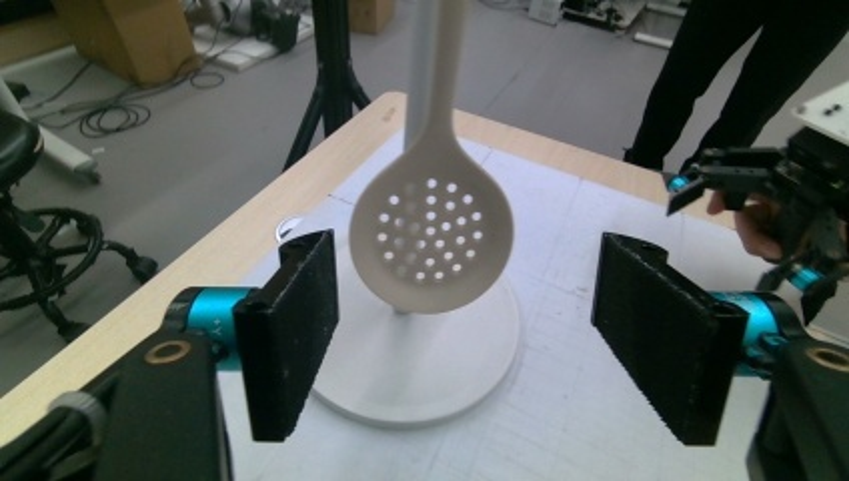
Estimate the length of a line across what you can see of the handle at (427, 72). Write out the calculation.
True size ≈ 2.3 cm
Endpoints: (411, 71), (455, 76)
Size in pixels = √((455 - 411)² + (76 - 71)²) = 44 px
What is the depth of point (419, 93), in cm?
23.6
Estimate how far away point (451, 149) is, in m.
0.254
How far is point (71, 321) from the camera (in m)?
1.013
